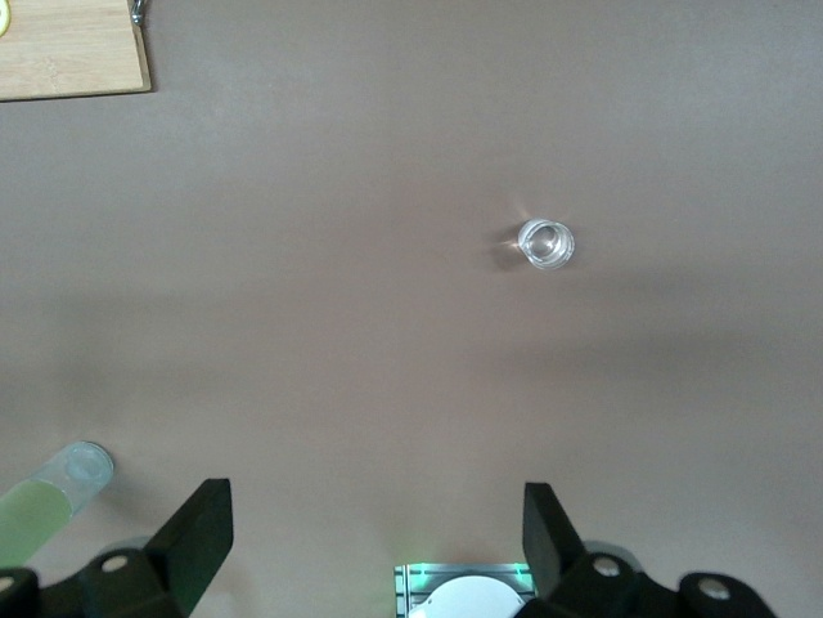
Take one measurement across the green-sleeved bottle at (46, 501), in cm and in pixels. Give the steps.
Actual span ≈ 6.9 cm
Opposite edges: (26, 479), (67, 523)
Span in pixels = √((67 − 26)² + (523 − 479)²) = 60 px
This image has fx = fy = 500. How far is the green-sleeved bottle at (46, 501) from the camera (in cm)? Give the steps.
Depth = focal length × actual span / span in pixels = 500 × 6.9 / 60 = 57.5 cm
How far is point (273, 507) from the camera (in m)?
0.676
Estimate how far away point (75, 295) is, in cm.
59.6
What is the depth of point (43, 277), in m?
0.591
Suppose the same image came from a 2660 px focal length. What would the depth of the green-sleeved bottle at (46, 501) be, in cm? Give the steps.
Depth = focal length × actual span / span in pixels = 2660 × 6.9 / 60 = 305.9 cm
